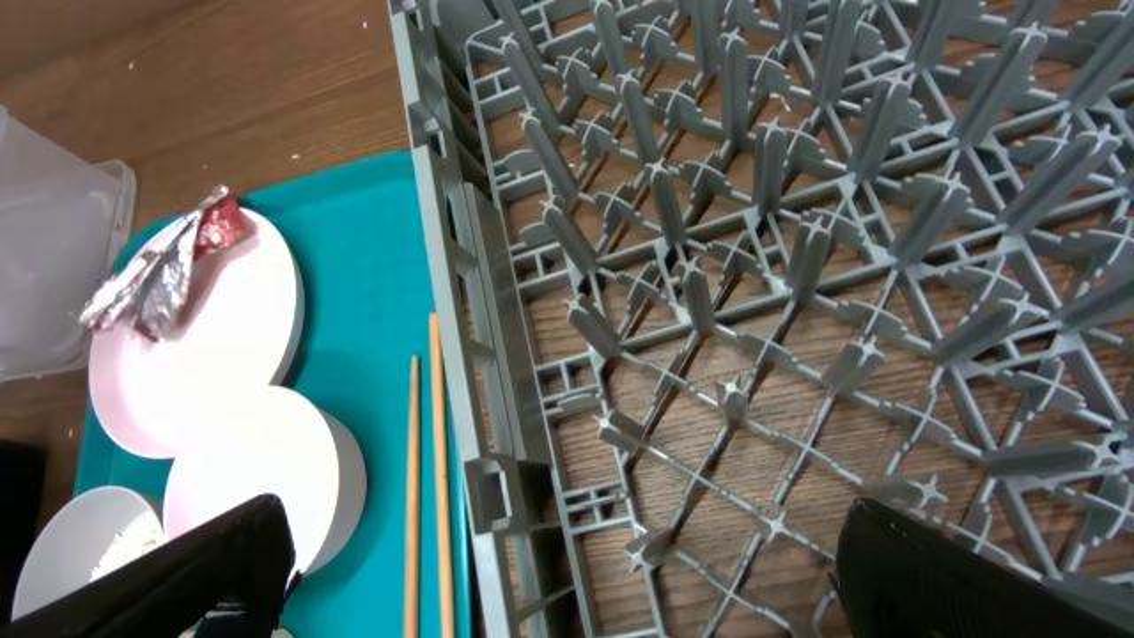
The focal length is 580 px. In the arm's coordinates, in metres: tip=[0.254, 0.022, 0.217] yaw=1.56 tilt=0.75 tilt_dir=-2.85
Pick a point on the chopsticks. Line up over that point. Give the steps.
Chopsticks: pixel (442, 479)
Going straight down, the gripper lands at: (676, 499)
Offset right in the image ≈ -0.136 m
Offset up in the image ≈ 0.009 m
Image right, in the arm's axes = (cos(yaw), sin(yaw)) = (cos(1.56), sin(1.56)) = (0.011, 1.000)
Image up, in the arm's axes = (-sin(yaw), cos(yaw)) = (-1.000, 0.011)
Move = offset right · image right + offset up · image up = -0.136 · (0.011, 1.000) + 0.009 · (-1.000, 0.011) = (-0.010, -0.136) m
Target = tip + move = (0.254, 0.022) + (-0.010, -0.136) = (0.244, -0.114) m
Distance to move = √((-0.010)² + (-0.136)²) = 0.136 m
Lined up to begin with (within 0.02 m)? 0.136 ≥ 0.02, so no
